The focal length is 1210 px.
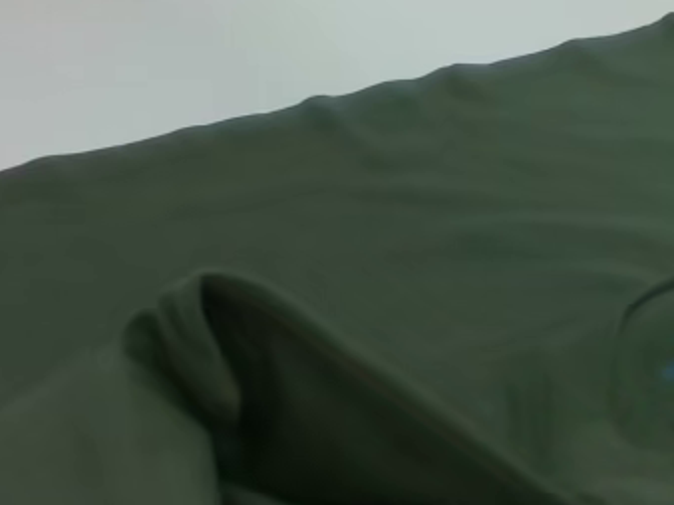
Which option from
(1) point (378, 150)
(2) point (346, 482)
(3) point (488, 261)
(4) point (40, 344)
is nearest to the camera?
(2) point (346, 482)

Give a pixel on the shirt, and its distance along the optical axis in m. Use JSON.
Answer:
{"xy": [464, 255], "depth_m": 0.454}

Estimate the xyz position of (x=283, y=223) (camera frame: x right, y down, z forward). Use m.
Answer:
(-0.021, -0.011, 0.468)

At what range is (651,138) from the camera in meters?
0.56

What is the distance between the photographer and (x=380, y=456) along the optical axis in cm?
31.2

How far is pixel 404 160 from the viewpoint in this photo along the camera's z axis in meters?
0.52

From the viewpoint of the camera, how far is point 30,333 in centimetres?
39.2

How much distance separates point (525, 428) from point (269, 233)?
14.2 centimetres

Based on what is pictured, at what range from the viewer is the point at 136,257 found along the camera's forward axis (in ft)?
1.44

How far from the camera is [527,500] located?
0.31 metres

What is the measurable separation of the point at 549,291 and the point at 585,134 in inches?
5.67

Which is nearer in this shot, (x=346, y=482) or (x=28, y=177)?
(x=346, y=482)

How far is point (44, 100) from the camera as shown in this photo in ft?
1.83

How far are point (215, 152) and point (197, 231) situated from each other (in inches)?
2.75

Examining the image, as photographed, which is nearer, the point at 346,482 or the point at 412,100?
the point at 346,482

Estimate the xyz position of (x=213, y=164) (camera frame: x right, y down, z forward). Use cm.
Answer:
(-5.1, -3.7, 50.8)

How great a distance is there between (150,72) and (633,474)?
0.34 m

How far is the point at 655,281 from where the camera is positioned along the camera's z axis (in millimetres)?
438
